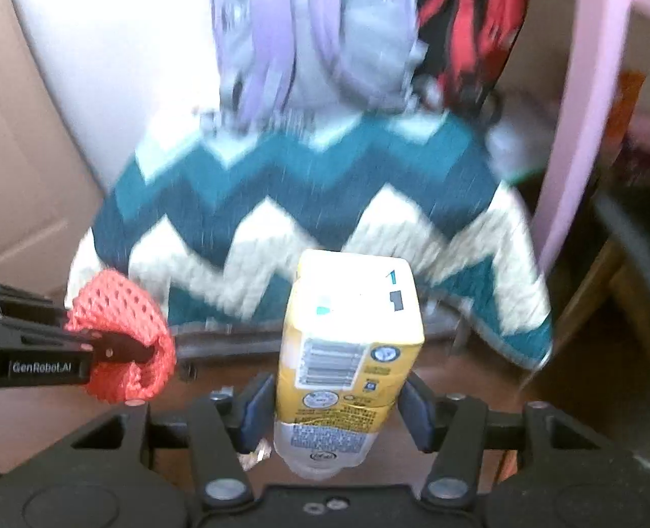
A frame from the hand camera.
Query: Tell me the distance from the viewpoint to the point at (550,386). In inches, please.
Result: About 22.7in.
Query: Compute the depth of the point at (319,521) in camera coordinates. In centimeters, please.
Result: About 4.7cm.
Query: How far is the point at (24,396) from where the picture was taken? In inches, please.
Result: About 29.3in.
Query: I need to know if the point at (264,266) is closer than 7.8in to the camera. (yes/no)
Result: No.
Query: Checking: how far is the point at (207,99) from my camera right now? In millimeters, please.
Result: About 710mm.
